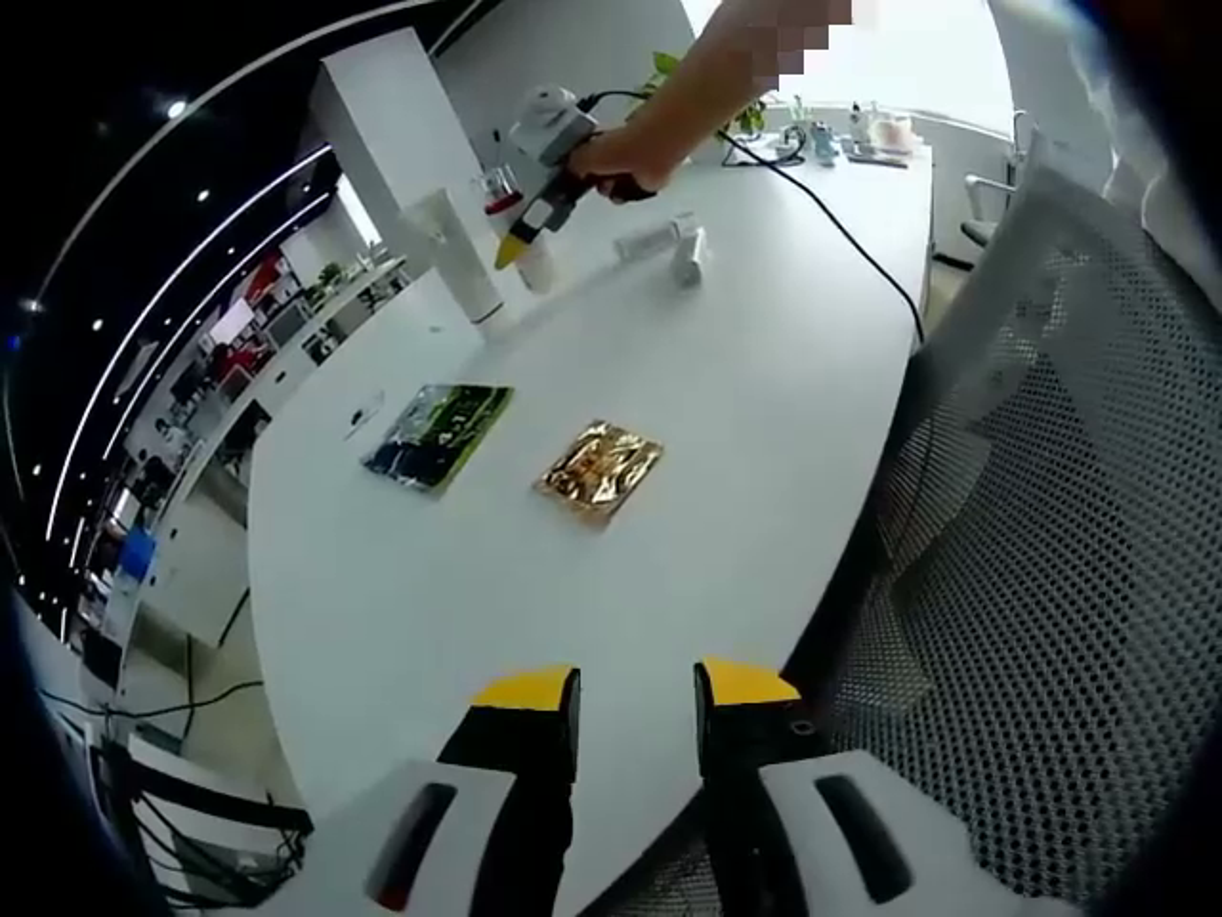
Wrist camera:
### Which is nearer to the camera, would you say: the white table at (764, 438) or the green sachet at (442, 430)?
white table

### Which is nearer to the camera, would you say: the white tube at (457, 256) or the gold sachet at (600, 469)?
gold sachet

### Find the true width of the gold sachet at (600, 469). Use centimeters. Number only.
6.0

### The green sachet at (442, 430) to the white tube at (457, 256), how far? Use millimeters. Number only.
181

